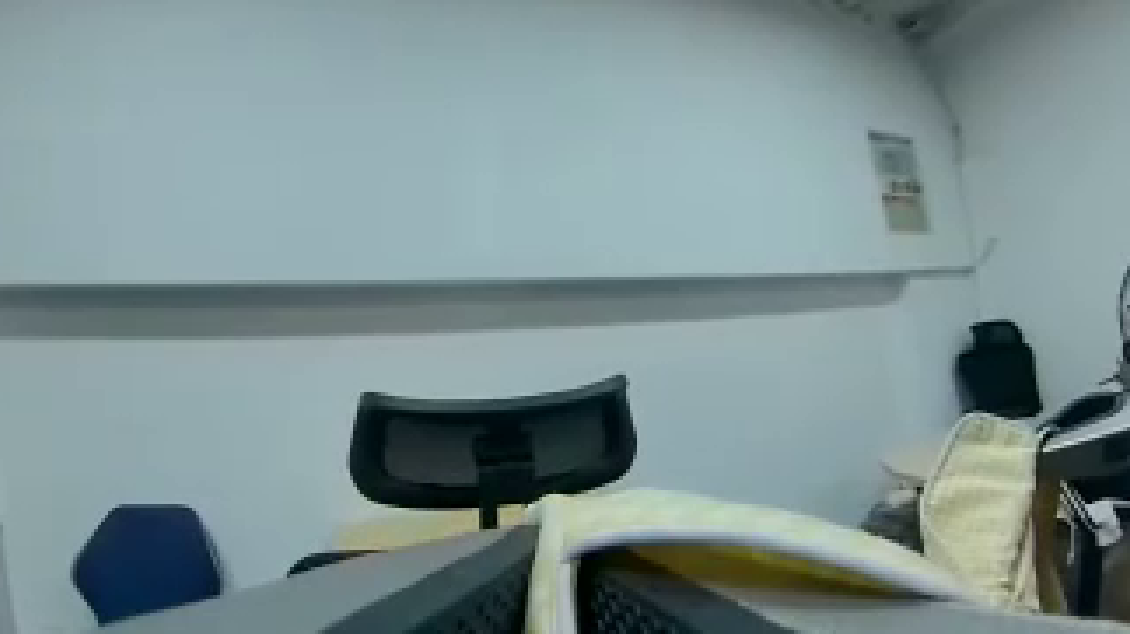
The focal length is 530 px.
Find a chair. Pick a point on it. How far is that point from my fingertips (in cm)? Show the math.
Where the fingertips would meet: pixel (589, 501), depth ≈ 11.0 cm
Chair: pixel (484, 450), depth ≈ 54.3 cm
Ahead = object depth - fingertip depth = 54.3 - 11.0 = 43.3 cm
Right of the fingertips ≈ -8.1 cm
Down from the fingertips ≈ 15.1 cm
Distance = √(ahead² + right² + down²) = √(43.3² + (-8.1)² + 15.1²) = 46.6 cm
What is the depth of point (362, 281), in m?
1.590
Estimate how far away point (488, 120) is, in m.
1.803
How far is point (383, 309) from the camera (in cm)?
169.3
